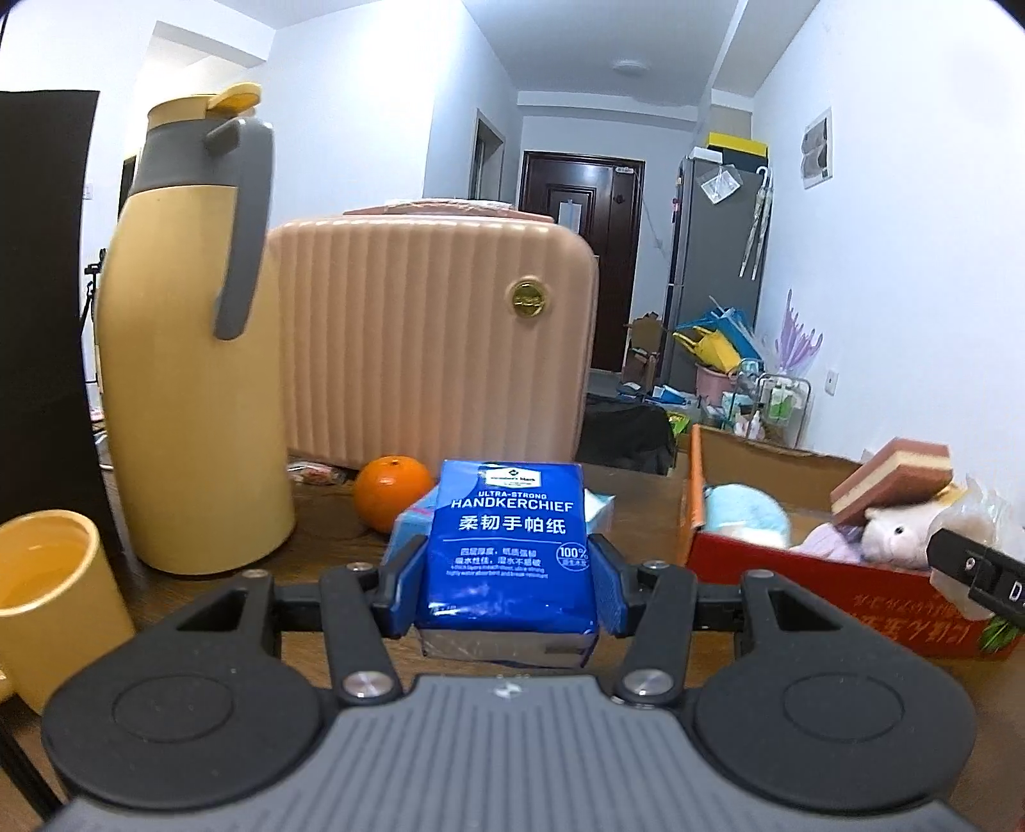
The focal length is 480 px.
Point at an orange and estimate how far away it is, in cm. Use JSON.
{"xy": [389, 484], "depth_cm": 33.6}
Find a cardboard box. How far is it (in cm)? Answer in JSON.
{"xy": [895, 602], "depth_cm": 21.5}
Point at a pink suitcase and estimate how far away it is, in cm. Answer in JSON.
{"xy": [432, 339], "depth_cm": 36.6}
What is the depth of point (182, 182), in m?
0.200
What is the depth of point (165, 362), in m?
0.215
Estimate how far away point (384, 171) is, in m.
2.348
